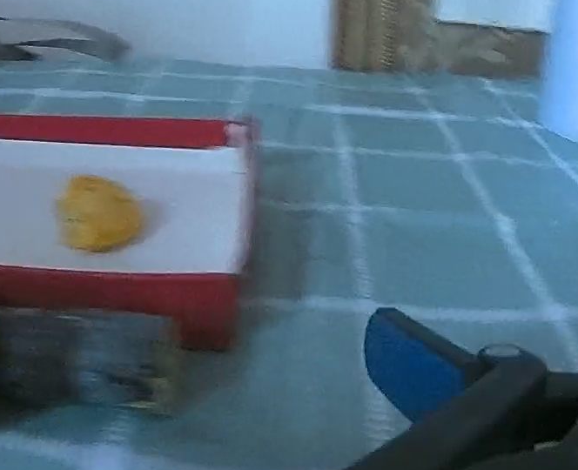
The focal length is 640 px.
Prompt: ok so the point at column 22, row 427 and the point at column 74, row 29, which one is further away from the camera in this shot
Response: The point at column 74, row 29 is farther.

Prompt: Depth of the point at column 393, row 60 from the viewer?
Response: Around 0.805 meters.

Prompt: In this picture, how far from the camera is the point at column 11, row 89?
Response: Its depth is about 0.585 meters.

